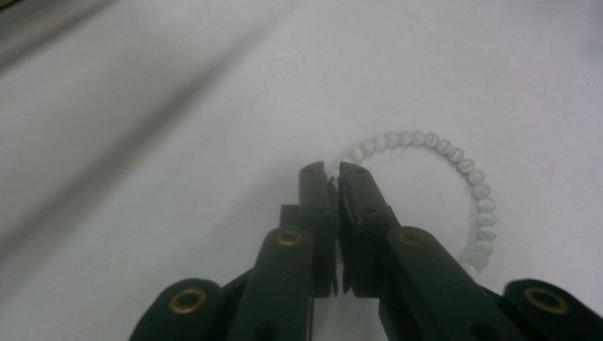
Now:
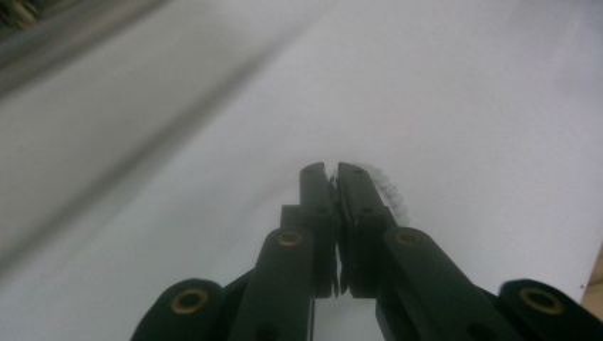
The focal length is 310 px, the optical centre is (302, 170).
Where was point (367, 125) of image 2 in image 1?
[362, 144]
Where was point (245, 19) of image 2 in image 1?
[190, 29]
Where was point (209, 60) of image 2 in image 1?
[142, 83]
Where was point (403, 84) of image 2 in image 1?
[403, 85]
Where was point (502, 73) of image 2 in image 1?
[532, 57]
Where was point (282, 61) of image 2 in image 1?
[239, 74]
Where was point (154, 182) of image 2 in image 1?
[51, 262]
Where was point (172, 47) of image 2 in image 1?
[92, 73]
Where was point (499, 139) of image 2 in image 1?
[547, 142]
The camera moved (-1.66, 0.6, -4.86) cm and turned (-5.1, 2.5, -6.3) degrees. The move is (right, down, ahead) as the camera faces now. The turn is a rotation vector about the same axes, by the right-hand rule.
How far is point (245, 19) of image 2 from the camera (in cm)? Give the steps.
In image 1: (190, 29)
Lens distortion: small
Without the rotation = (190, 29) rotated by (5.1, -2.5, 6.3) degrees = (187, -22)
Shift in x = 187 - 245 = -58 px
Pixels from centre = 187 - 302 = -115 px
Depth = (focal length · move right - pixels from centre · move ahead) / shift = (310 · (-1.66) - (-115) · (-4.86)) / (-58) = (-514.6 - 558.9) / (-58) = -1073.5 / (-58) = 18.5 cm
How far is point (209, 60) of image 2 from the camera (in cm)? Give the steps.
In image 1: (142, 83)
Lens distortion: small
Without the rotation = (142, 83) rotated by (5.1, -2.5, 6.3) degrees = (132, 31)
Shift in x = 132 - 209 = -77 px
Pixels from centre = 132 - 302 = -170 px
Depth = (focal length · move right - pixels from centre · move ahead) / shift = (310 · (-1.66) - (-170) · (-4.86)) / (-77) = (-514.6 - 826.2) / (-77) = -1340.8 / (-77) = 17.4 cm
